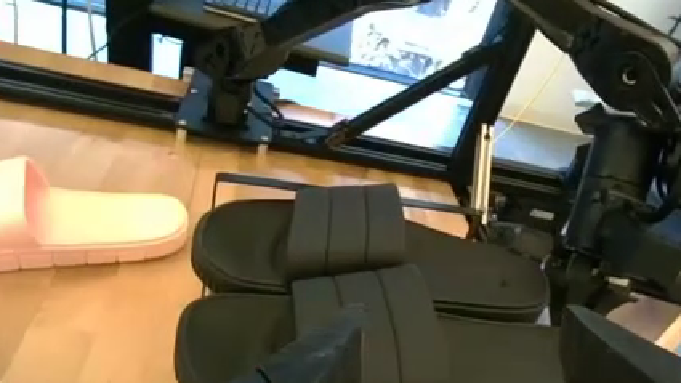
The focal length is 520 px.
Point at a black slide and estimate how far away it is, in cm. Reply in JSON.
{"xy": [268, 244], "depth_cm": 31.9}
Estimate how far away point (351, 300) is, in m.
0.257
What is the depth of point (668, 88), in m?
0.410
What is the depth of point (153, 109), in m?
0.720
